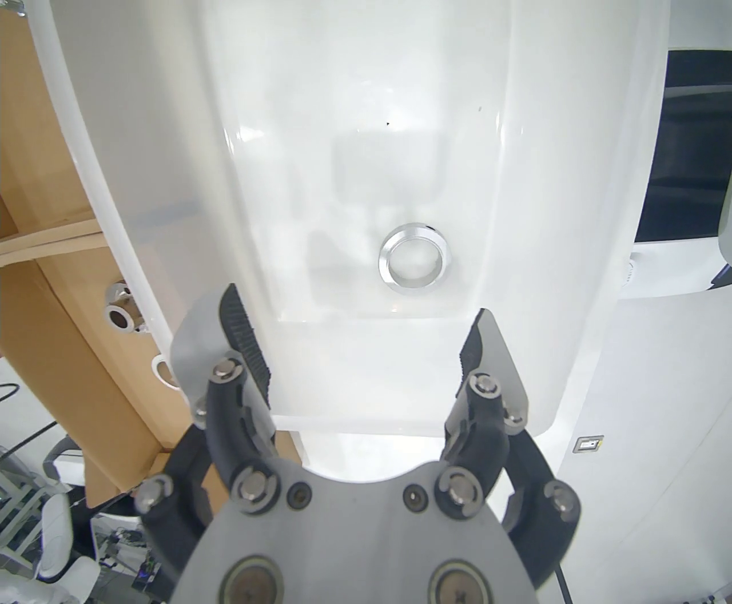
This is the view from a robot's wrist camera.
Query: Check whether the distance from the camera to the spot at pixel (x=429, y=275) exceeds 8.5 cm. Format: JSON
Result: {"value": true}
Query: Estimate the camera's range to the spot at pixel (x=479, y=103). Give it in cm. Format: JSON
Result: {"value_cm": 14.9}
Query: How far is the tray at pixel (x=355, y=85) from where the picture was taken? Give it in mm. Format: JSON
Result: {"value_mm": 151}
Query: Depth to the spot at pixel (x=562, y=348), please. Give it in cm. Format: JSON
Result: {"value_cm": 21.6}
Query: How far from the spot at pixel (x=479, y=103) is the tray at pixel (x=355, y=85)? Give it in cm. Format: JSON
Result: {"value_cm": 7.1}
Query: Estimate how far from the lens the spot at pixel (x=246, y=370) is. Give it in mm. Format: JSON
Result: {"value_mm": 87}
